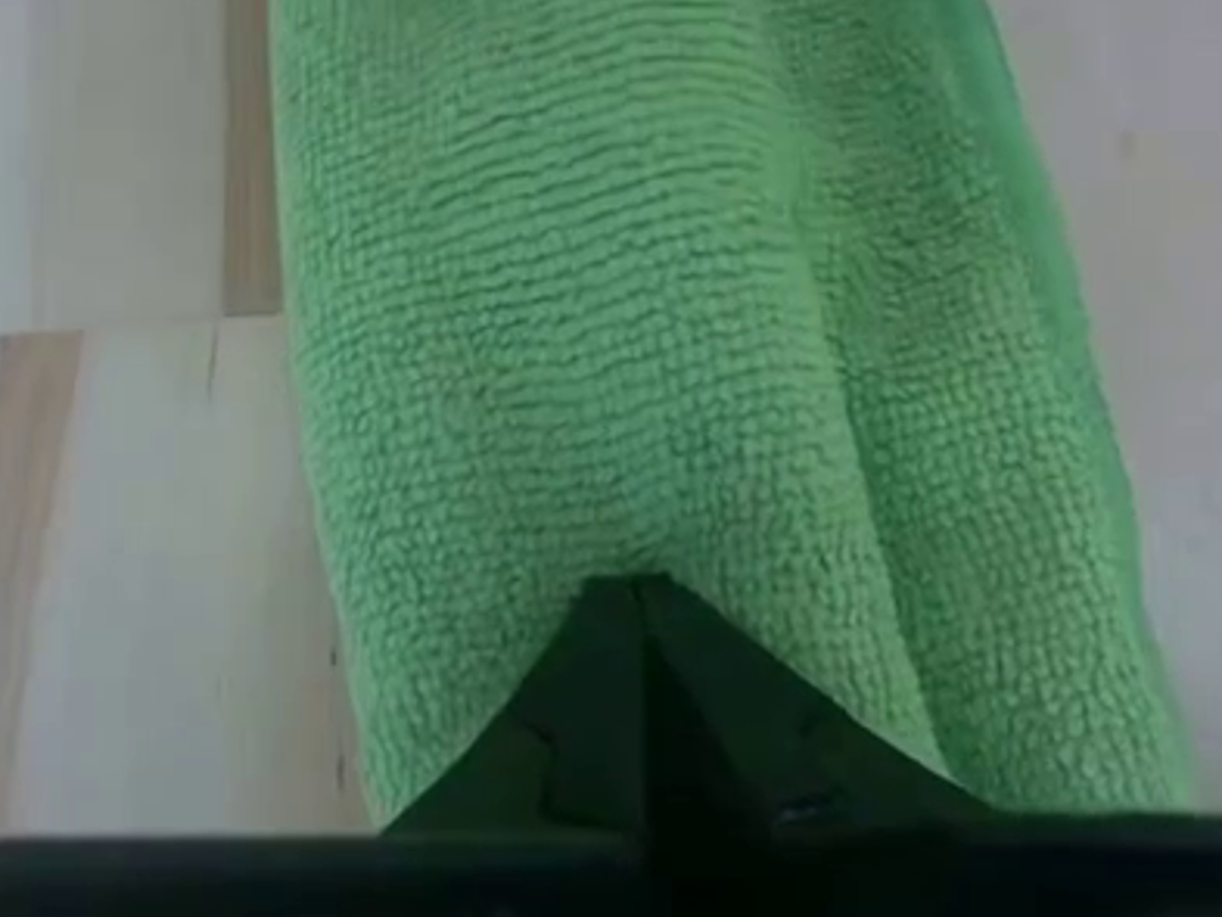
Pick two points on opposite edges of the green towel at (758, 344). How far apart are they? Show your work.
Real size ≈ 8.3 cm
Edge pixels: (292, 357), (1084, 335)
Apparent size = sqrt((1084 - 292)^2 + (357 - 335)^2) = 792 px
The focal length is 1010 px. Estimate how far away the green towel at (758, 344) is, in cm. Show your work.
Distance = focal length * real size / apparent size = 1010 * 8.3 / 792 = 10.6 cm
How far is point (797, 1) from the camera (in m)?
0.116
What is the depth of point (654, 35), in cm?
11.0
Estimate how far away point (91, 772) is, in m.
0.106
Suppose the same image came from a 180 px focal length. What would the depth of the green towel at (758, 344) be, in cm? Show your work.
Distance = focal length * real size / apparent size = 180 * 8.3 / 792 = 1.9 cm
